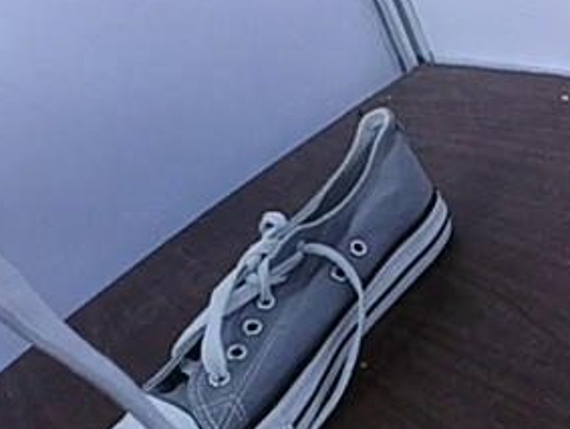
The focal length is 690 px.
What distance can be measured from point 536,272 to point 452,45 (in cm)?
39.6

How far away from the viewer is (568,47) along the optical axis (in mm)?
530

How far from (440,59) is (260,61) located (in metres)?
0.193

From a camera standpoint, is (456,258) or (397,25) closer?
(456,258)

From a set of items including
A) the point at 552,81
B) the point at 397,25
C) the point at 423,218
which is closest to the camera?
the point at 423,218

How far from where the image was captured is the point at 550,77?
20.12 inches

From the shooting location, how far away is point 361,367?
0.330 m

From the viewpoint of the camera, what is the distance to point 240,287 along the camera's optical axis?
32.3 cm

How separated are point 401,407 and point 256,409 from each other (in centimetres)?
6.5

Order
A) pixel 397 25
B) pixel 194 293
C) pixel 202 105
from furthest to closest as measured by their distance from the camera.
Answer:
pixel 397 25 → pixel 202 105 → pixel 194 293

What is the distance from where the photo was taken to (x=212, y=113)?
0.626m

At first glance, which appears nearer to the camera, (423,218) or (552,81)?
(423,218)

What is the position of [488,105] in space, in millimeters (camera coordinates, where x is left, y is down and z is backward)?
(-155, -87, -511)

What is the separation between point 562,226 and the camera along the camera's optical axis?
0.350m

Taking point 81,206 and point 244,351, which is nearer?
point 244,351

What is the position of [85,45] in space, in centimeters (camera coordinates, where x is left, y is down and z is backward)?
(17.1, -14.7, -56.1)

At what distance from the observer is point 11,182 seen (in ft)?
1.792

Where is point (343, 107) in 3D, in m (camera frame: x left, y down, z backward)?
(-0.058, -0.109, -0.694)

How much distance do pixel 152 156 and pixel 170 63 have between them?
84mm

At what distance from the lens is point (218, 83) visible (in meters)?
0.624

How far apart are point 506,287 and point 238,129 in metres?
0.367

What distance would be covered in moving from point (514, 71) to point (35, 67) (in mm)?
400

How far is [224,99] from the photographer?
0.631 metres
